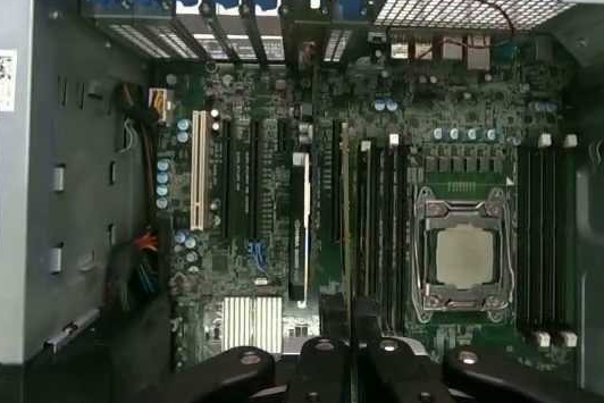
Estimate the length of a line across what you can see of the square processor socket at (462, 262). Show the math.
Actual span ≈ 8.2 cm
Opposite edges: (462, 201), (462, 310)
Span in the image = 310 − 201 = 109 px
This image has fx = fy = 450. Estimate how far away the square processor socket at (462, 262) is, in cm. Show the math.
Depth = focal length × actual span ÷ span in the image = 450 × 8.2 ÷ 109 = 33.9 cm
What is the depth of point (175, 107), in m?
0.330
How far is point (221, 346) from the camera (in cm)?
32.3
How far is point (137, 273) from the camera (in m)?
0.292
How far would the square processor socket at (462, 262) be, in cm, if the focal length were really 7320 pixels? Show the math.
Depth = focal length × actual span ÷ span in the image = 7320 × 8.2 ÷ 109 = 550.7 cm
